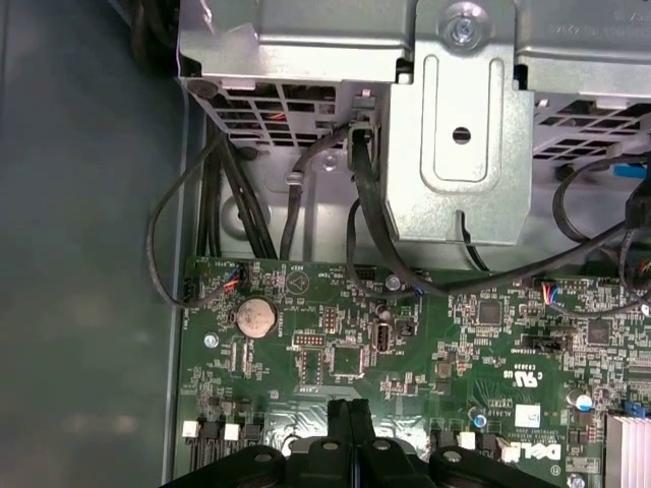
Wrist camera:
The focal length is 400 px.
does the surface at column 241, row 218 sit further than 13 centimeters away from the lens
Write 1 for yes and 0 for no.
1
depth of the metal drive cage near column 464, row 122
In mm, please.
roughly 134 millimeters
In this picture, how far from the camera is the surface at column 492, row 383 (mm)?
roughly 212 millimeters
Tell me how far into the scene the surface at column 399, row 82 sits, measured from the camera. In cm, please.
roughly 13.9 centimeters
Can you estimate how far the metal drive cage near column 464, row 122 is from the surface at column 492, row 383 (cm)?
roughly 14.5 centimeters
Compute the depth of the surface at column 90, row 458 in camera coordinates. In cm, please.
roughly 14.1 centimeters
